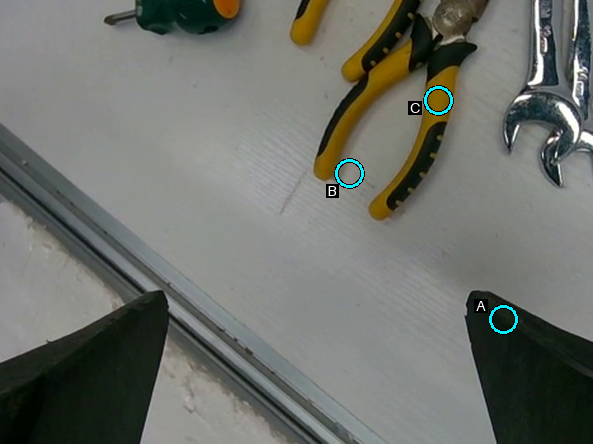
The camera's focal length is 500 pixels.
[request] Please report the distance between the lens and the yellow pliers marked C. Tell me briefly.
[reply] It's 9.3 inches away.
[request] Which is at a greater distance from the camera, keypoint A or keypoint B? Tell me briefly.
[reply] Keypoint B.
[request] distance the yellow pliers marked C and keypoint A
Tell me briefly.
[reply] The distance is about 5.8 inches.
